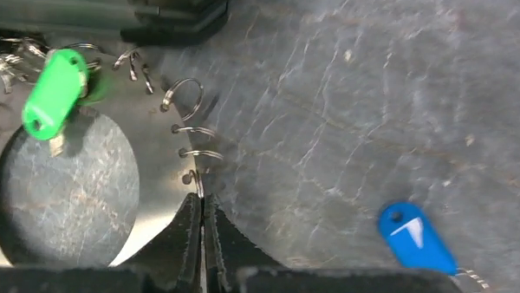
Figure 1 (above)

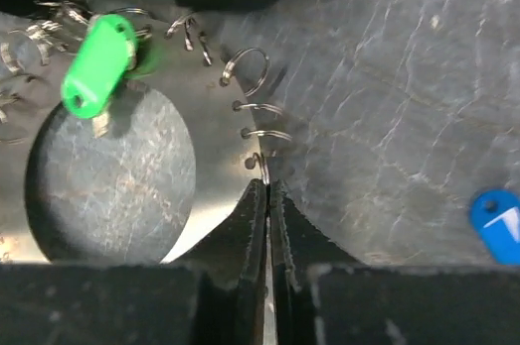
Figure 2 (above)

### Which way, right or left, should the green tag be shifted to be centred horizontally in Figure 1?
Right

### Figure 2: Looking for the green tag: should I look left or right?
Left

